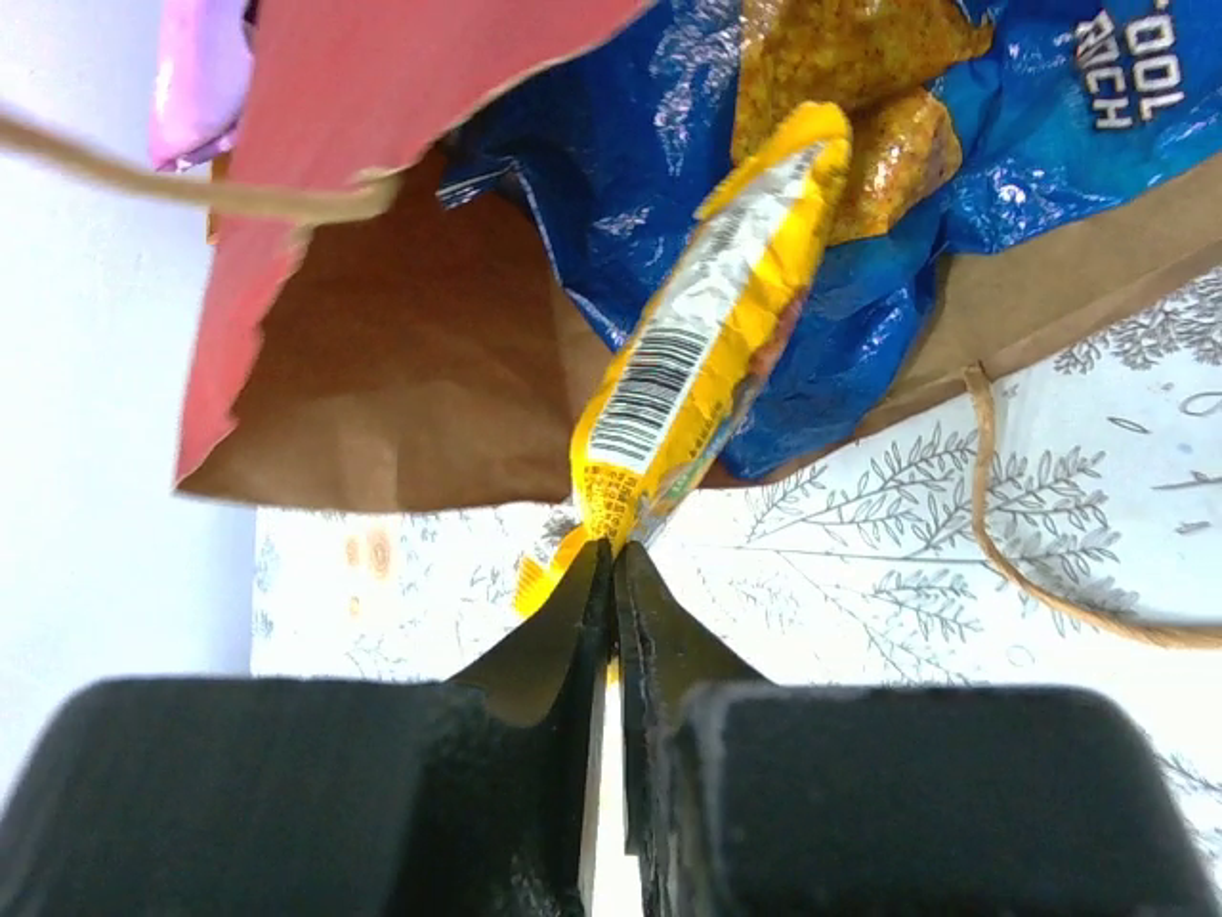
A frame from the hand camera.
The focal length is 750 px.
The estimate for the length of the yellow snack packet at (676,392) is 10 cm.
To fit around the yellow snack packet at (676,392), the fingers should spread 3 cm.
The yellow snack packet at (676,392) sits 15 cm from the camera.
